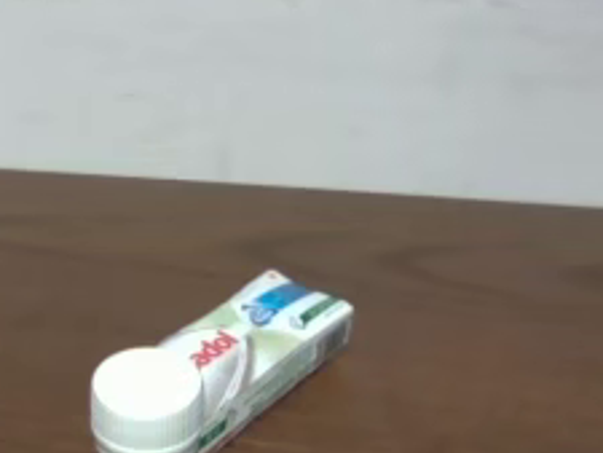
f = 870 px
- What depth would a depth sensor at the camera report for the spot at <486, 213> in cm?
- 61cm.
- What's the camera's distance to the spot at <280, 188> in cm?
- 62cm.
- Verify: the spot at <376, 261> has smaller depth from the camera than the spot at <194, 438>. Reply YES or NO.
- NO.
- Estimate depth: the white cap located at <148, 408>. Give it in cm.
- 22cm.
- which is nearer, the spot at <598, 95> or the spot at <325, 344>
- The spot at <325, 344>.
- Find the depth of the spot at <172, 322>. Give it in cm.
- 45cm.
